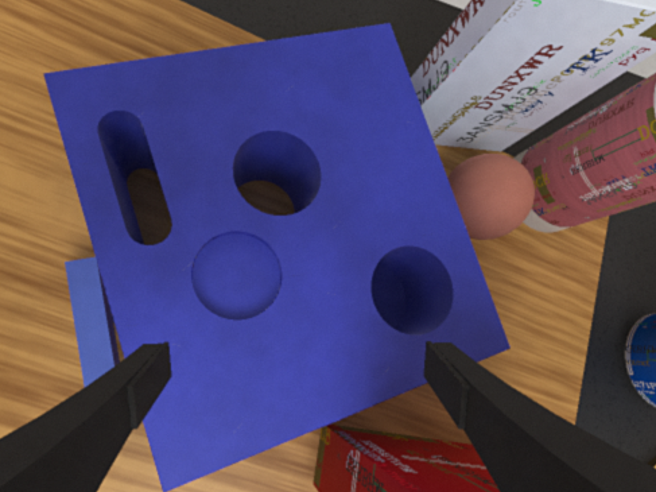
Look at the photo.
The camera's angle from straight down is 22°.
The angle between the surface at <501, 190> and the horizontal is 23°.
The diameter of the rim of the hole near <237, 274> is 42 mm.
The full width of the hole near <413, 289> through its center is 46 mm.
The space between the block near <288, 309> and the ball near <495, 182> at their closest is 23 mm.
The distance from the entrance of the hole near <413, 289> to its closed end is 51 mm.
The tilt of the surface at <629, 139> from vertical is 0°.
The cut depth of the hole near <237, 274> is 5 mm.
